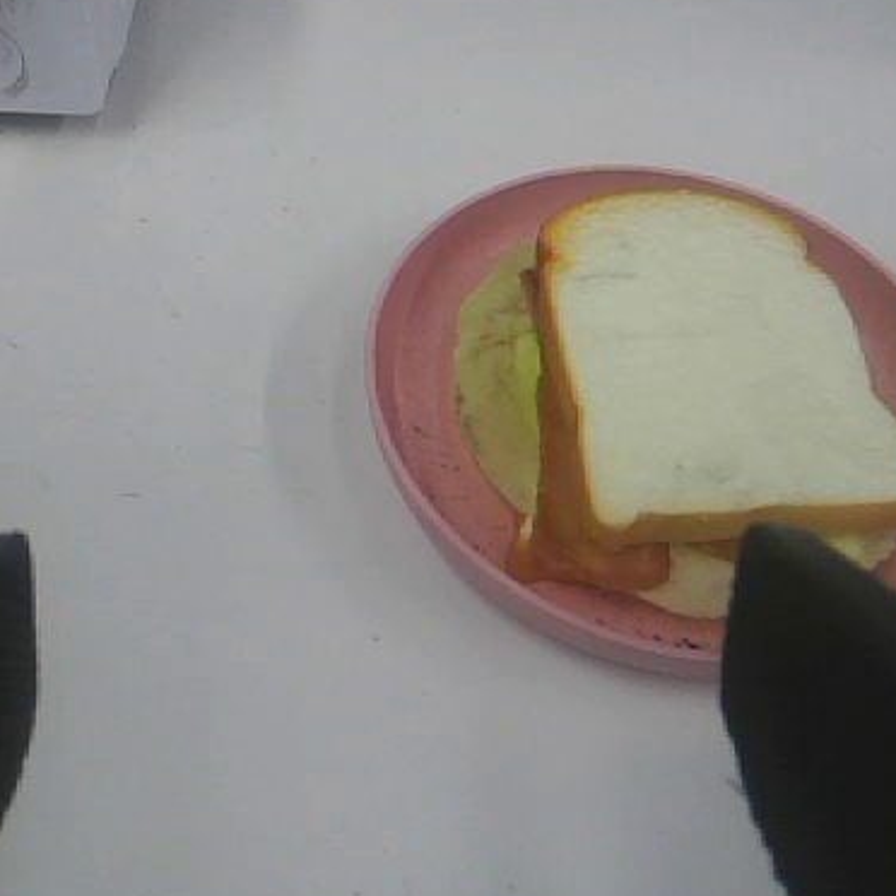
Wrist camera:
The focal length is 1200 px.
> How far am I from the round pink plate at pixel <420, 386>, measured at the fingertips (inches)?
Around 12.2 inches, I'd say.
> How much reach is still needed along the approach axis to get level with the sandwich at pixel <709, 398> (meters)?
Approximately 0.240 meters.
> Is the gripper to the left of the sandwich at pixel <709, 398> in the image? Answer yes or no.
yes
